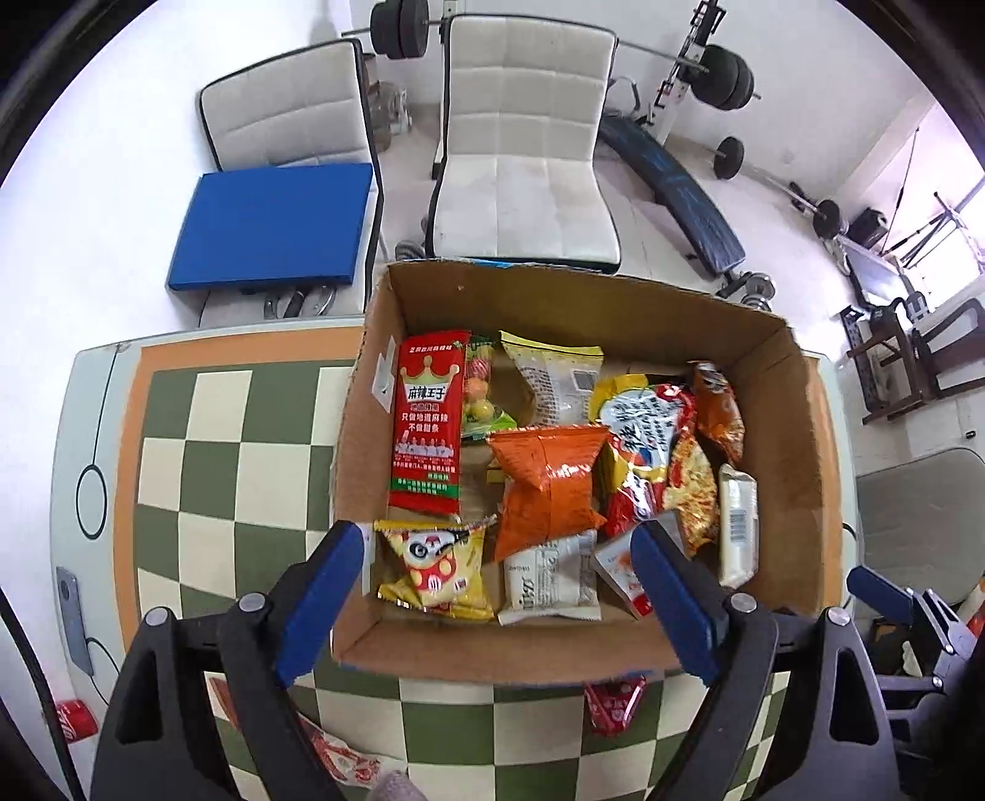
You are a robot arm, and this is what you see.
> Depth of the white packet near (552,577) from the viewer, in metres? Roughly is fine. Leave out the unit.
0.25
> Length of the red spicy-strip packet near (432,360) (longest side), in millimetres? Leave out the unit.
133
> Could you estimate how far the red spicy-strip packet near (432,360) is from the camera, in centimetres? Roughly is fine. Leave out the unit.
27
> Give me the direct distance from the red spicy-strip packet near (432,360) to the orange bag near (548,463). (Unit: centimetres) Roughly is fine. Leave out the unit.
11
